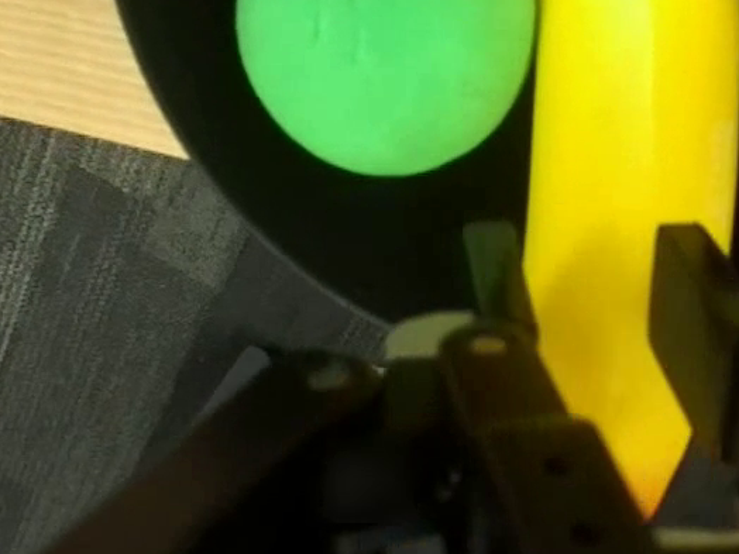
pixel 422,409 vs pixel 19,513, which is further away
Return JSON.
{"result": "pixel 19,513"}
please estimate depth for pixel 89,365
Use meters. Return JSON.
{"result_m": 1.42}
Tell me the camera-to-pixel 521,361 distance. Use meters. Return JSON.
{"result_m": 0.13}
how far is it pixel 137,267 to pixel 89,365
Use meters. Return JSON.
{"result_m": 0.18}
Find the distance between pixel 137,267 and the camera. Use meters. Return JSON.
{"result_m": 1.32}
